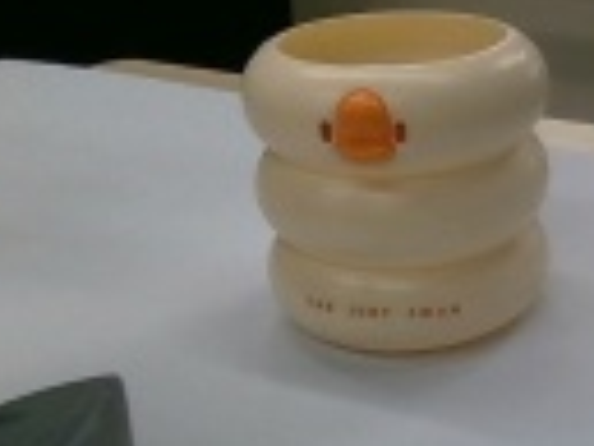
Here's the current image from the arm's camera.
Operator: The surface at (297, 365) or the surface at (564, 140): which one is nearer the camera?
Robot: surface at (297, 365)
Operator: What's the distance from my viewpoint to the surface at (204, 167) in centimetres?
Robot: 54.7
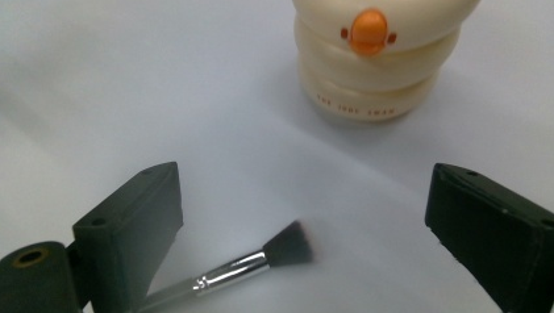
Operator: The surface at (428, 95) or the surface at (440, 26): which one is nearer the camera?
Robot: surface at (440, 26)
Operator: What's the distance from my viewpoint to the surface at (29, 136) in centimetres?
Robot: 24.9
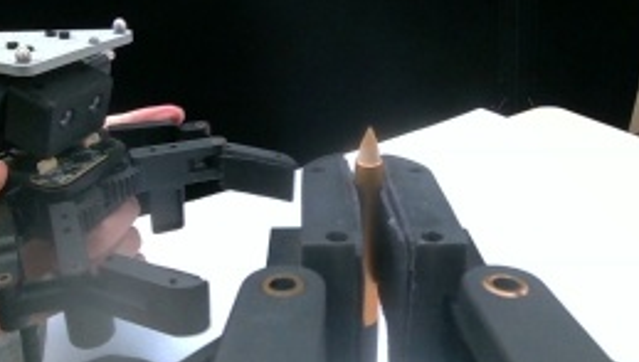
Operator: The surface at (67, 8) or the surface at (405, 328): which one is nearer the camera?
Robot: surface at (405, 328)
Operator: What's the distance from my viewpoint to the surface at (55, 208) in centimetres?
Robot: 22.2
